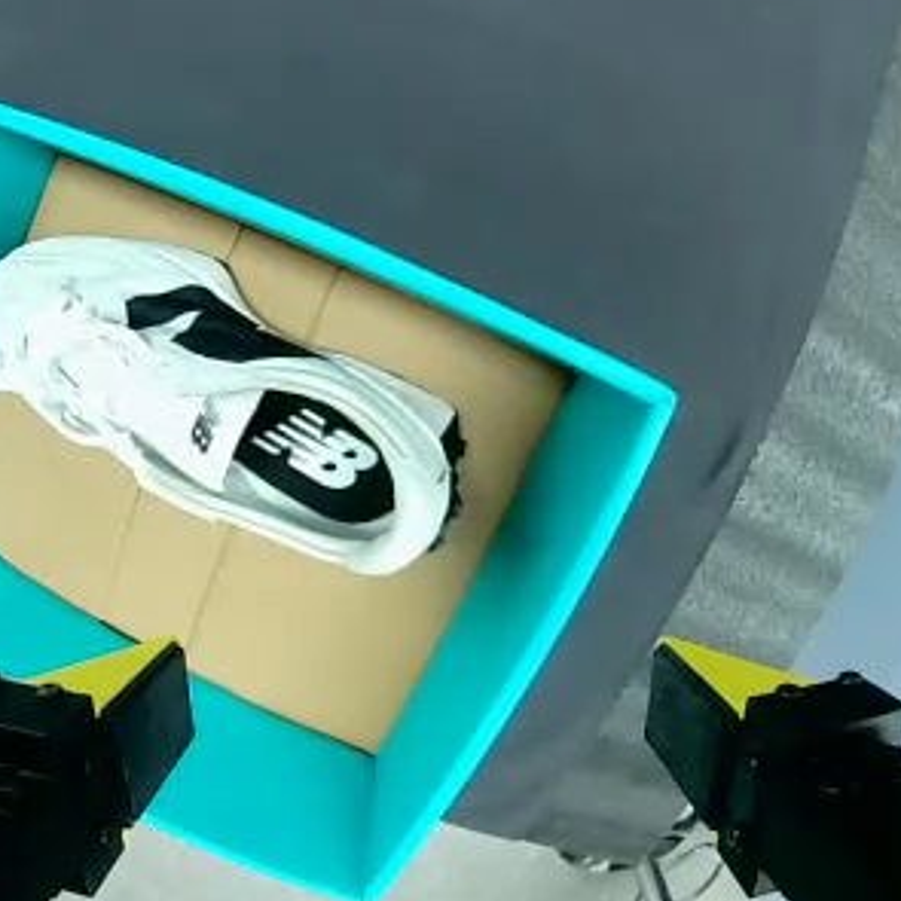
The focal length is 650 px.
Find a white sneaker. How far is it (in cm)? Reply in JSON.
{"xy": [132, 343], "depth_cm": 26.7}
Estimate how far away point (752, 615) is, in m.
0.388
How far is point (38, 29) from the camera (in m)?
0.339
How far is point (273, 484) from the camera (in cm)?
32.0
